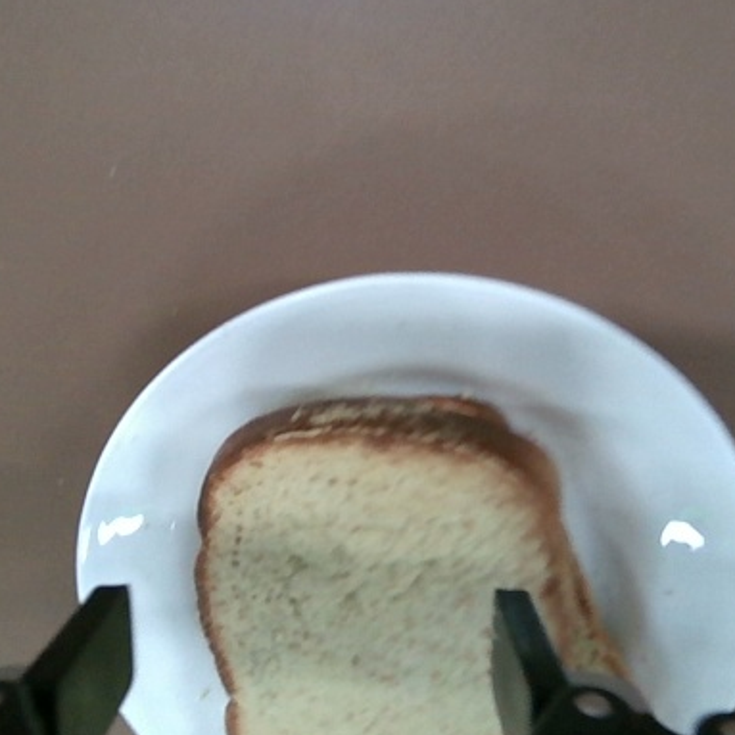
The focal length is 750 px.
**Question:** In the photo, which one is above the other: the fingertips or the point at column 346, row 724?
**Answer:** The fingertips appear above the point at column 346, row 724 in the photo.

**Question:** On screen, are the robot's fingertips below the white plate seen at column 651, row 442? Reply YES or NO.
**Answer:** YES.

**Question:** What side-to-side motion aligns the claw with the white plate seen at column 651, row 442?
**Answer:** The left/right gap between the gripper fingers and the white plate seen at column 651, row 442 measures 9.9 cm to the right.

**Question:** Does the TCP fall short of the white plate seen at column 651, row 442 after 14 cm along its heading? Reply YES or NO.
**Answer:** NO

